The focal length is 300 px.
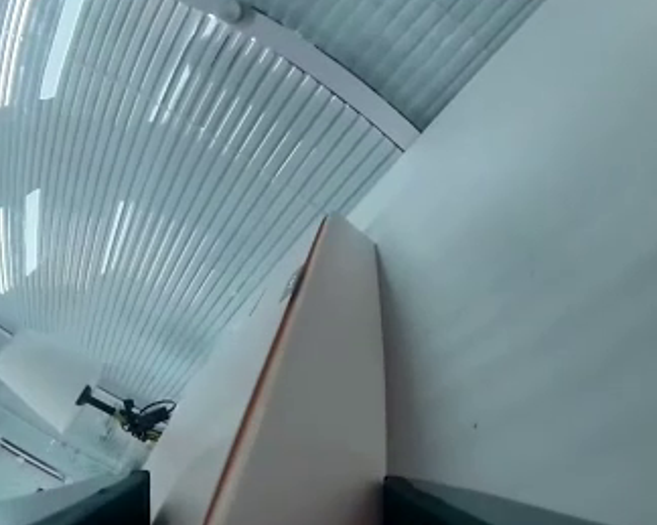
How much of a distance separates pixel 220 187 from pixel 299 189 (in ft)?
0.42

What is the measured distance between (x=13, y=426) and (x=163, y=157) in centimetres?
238.3

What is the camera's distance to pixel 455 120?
0.35 metres

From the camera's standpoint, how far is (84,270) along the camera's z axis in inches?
21.99

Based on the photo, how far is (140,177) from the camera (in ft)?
1.54

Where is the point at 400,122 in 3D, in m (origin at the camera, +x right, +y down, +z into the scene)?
(0.099, -0.186, 0.413)

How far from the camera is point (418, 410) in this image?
0.15 metres

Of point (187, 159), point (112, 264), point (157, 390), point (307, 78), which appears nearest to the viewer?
point (307, 78)

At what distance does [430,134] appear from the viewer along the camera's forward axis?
0.39m

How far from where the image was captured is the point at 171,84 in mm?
399

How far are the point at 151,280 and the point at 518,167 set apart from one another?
2.084 ft

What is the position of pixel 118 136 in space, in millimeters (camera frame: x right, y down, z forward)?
(-333, -227, 431)

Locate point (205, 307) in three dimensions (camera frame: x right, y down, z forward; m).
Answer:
(-0.261, 0.091, 0.617)

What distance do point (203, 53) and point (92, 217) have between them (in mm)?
375

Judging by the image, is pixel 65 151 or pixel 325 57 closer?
pixel 325 57

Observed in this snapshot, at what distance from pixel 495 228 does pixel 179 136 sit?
1.480 feet

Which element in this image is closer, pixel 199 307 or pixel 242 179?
pixel 242 179

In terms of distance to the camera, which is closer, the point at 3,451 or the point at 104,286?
the point at 104,286

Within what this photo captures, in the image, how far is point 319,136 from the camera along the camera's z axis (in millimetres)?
448

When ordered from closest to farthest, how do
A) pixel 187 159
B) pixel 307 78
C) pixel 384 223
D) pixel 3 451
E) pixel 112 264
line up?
1. pixel 384 223
2. pixel 307 78
3. pixel 187 159
4. pixel 112 264
5. pixel 3 451

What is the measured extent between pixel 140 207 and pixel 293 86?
33.4 cm

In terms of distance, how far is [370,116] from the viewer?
1.357ft

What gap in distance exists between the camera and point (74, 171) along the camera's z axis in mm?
452
